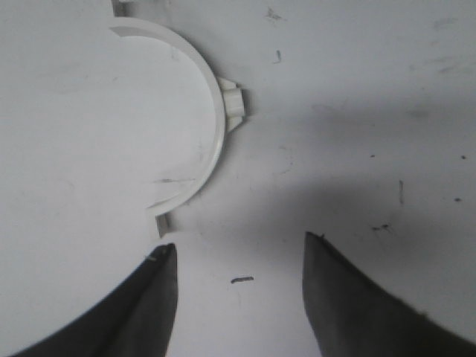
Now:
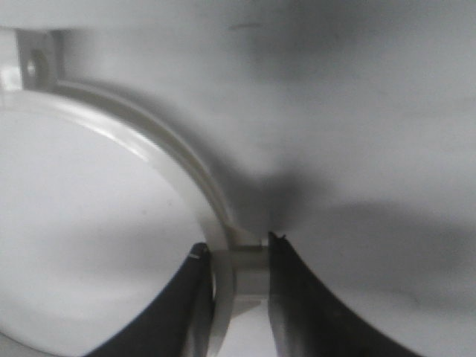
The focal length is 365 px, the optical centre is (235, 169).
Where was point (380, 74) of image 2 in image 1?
[18, 59]
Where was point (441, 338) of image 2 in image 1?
[88, 210]
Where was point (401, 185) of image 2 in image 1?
[42, 116]
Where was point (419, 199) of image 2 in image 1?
[53, 123]
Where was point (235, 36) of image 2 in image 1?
out of view
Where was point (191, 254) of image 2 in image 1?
on the gripper
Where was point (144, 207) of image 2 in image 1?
out of view
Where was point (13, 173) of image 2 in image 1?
out of view
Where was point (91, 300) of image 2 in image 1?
out of view
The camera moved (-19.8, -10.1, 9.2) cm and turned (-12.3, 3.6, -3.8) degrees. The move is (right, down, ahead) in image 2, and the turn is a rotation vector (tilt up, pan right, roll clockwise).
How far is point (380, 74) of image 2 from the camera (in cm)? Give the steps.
Same point in image 1: (18, 59)
Lens distortion: small
With the camera's turn undone = (18, 59) rotated by (12.3, -3.6, 3.8) degrees = (-27, -59)
Shift in x = -27 − 380 = -407 px
Pixels from centre = -27 − 235 = -262 px
Depth = (focal length × move right − pixels from centre × move ahead) ÷ shift = (365 × (-19.8) − (-262) × 9.2) ÷ (-407) = (-7227 − (-2410.4)) ÷ (-407) = -4816.6 ÷ (-407) = 11.8 cm
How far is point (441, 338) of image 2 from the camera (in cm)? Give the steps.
Same point in image 1: (88, 210)
Lens distortion: small
With the camera's turn undone = (88, 210) rotated by (12.3, -3.6, 3.8) degrees = (60, 120)
Shift in x = 60 − 441 = -381 px
Pixels from centre = 60 − 235 = -175 px
Depth = (focal length × move right − pixels from centre × move ahead) ÷ shift = (365 × (-19.8) − (-175) × 9.2) ÷ (-381) = (-7227 − (-1610)) ÷ (-381) = -5617 ÷ (-381) = 14.7 cm
